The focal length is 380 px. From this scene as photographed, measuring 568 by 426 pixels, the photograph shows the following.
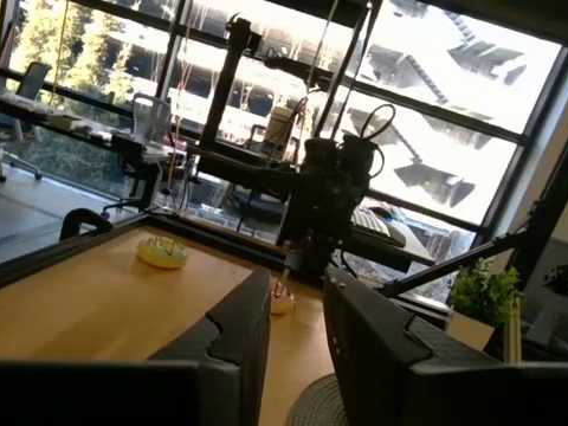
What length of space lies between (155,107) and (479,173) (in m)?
2.966

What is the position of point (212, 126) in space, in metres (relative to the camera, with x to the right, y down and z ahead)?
(-0.231, -0.278, 1.220)

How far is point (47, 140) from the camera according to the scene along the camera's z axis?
12.097 ft

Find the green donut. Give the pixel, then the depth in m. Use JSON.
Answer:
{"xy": [162, 252], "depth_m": 0.621}

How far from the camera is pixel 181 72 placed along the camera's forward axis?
3525 millimetres

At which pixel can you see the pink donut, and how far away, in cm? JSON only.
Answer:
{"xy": [282, 302], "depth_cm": 63.1}

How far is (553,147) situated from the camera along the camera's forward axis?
318.9 cm

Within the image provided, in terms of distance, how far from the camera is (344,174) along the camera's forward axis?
68.6 centimetres

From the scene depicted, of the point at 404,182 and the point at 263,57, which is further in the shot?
the point at 404,182

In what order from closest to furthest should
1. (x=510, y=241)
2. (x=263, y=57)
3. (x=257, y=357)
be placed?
1. (x=257, y=357)
2. (x=510, y=241)
3. (x=263, y=57)

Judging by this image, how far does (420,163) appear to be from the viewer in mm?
3540

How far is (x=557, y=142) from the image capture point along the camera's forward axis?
10.405 ft

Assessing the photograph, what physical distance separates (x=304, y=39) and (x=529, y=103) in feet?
6.579

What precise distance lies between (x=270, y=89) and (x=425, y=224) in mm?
1876

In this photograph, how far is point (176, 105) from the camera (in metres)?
3.579

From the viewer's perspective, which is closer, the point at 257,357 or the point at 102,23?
the point at 257,357

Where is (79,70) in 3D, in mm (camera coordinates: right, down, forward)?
(-1950, -1361, 3551)

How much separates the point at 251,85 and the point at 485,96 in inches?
79.38

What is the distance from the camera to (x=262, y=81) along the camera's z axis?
316.2cm
